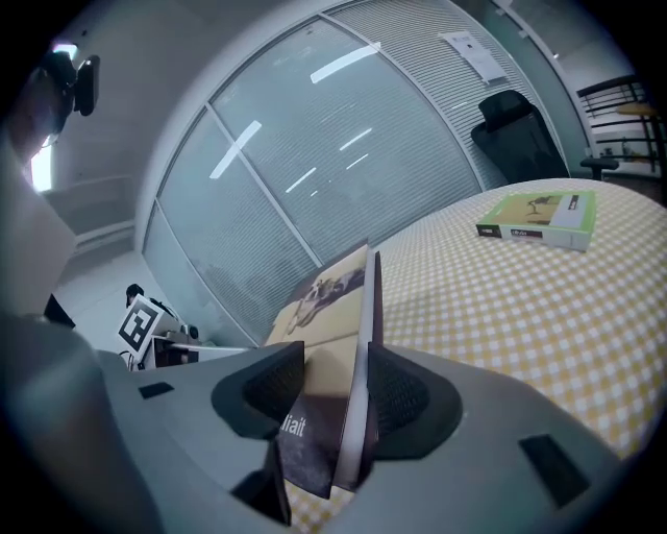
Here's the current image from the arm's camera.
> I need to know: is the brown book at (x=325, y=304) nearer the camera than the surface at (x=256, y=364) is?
Nope
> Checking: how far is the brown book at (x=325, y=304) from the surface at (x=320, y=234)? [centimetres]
Roughly 82.8 cm
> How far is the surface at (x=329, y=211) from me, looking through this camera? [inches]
Roughly 34.2 in
